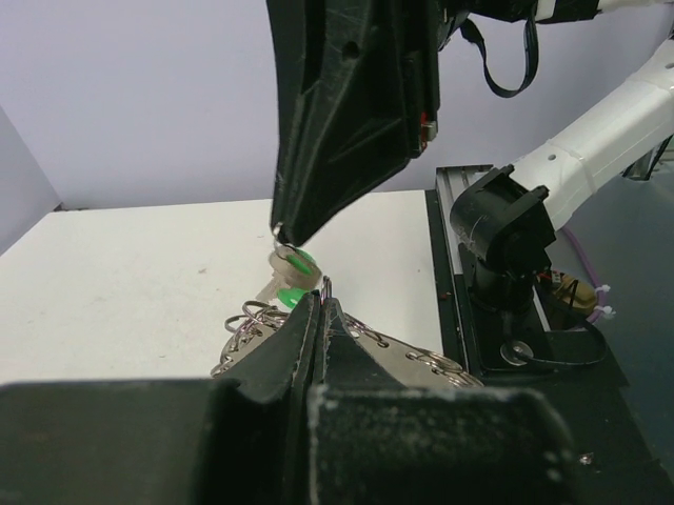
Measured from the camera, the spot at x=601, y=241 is 528 mm away.
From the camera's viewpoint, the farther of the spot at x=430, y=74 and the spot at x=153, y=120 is the spot at x=153, y=120.
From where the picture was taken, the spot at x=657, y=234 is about 527 mm away.
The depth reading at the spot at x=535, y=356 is 402 mm.
